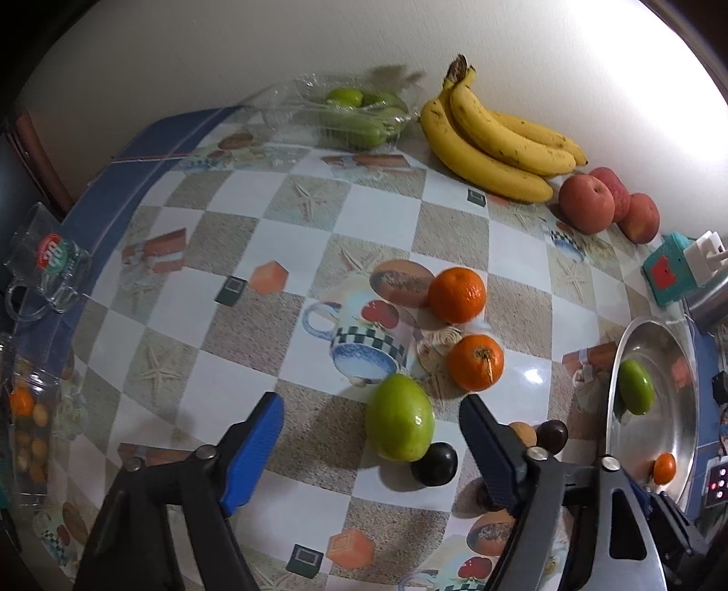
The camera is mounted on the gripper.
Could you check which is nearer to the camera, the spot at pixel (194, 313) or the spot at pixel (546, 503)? The spot at pixel (546, 503)
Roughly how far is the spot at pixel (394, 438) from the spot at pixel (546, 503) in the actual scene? Approximately 9.3 cm
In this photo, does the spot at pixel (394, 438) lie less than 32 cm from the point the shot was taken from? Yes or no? Yes
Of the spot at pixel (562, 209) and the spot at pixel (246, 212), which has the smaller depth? The spot at pixel (246, 212)
